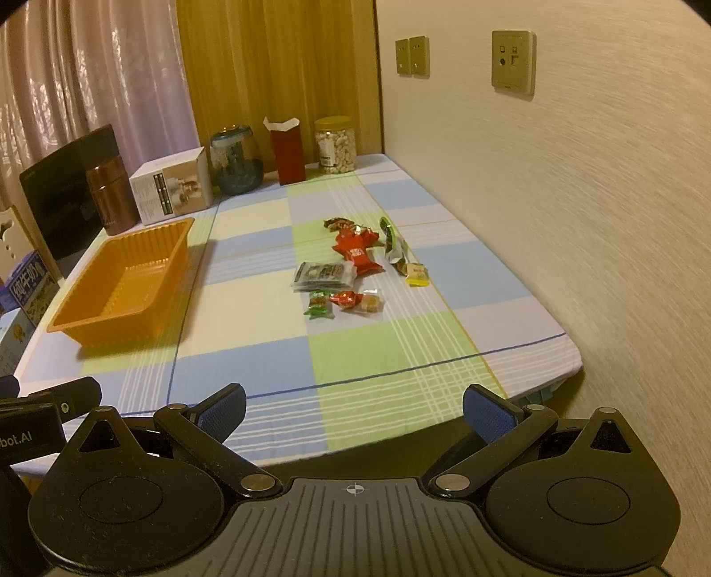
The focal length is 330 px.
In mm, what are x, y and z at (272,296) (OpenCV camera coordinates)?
(-112, -15, 445)

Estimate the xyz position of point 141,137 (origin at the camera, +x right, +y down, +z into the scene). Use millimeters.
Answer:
(-1108, -881, 1293)

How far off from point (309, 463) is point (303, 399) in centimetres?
6.6

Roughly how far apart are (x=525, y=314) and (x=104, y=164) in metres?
0.922

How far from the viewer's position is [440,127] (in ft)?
1.767

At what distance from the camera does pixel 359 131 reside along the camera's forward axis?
2.742 ft

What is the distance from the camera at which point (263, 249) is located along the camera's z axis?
54.3cm

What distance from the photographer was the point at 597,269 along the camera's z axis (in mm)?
276

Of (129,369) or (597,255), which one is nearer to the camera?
(597,255)

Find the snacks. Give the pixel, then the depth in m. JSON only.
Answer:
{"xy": [360, 263], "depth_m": 0.452}

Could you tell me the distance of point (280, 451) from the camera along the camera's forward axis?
0.903 ft

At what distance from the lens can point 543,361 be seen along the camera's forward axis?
0.317 meters

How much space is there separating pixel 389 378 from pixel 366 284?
0.158m

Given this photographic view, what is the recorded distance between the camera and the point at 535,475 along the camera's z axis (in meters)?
0.054

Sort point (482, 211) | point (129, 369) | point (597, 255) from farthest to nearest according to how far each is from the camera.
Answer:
point (482, 211)
point (129, 369)
point (597, 255)

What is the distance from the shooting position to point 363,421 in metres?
0.293

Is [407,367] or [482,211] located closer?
[407,367]

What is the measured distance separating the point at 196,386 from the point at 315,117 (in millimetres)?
750
